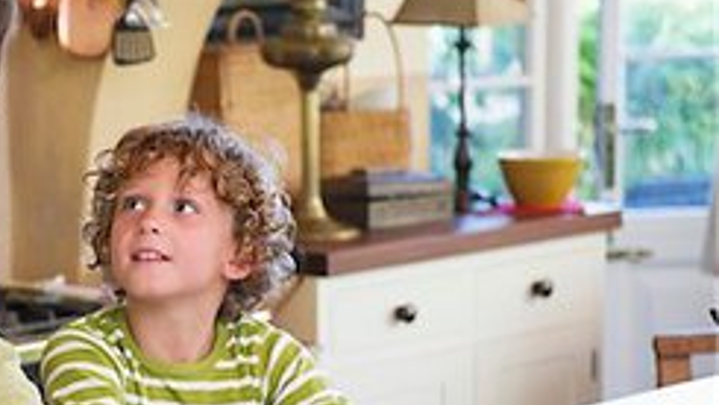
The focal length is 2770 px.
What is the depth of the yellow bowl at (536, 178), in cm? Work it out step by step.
Opposite edges: (498, 166), (583, 166)
Real size ≈ 15.9 cm
Size in pixels = 583 - 498 = 85 px
Depth = focal length * real size / size in pixels = 2770 * 15.9 / 85 = 518.2 cm
